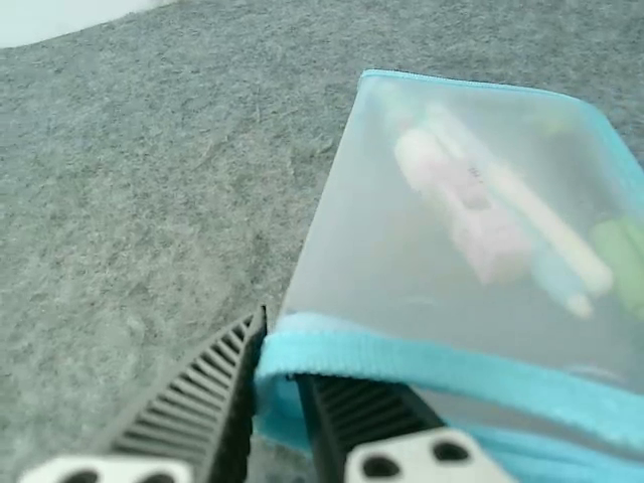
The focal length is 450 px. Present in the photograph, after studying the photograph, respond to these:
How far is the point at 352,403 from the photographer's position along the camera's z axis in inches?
3.53

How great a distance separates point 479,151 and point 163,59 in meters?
0.226

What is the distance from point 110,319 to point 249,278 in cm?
6.3

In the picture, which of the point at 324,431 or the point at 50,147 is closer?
the point at 324,431

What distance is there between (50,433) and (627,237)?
23.0 centimetres

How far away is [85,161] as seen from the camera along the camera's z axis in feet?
0.849

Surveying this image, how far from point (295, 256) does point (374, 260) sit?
42 millimetres

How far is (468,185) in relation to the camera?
18.6 centimetres

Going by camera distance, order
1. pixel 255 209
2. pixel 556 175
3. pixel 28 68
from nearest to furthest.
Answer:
pixel 556 175 < pixel 255 209 < pixel 28 68

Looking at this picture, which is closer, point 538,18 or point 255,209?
point 255,209

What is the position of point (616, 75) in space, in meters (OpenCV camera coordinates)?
(0.151, -0.086, 0.231)

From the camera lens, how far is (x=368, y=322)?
0.159 meters

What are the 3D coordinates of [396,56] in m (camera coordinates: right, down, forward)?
(0.047, -0.114, 0.277)

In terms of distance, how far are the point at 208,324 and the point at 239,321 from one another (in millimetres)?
79

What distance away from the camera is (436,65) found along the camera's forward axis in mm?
266

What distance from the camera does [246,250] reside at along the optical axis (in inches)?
8.16

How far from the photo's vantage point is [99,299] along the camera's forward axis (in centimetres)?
20.7

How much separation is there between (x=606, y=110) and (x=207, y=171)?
201mm

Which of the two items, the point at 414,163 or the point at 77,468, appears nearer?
the point at 77,468

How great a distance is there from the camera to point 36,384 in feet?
0.618

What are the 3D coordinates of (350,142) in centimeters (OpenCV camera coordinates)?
(1.4, -4.7, 21.2)

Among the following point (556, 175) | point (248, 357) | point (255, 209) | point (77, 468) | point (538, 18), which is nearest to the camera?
point (77, 468)

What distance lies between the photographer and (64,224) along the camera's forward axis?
9.24 inches
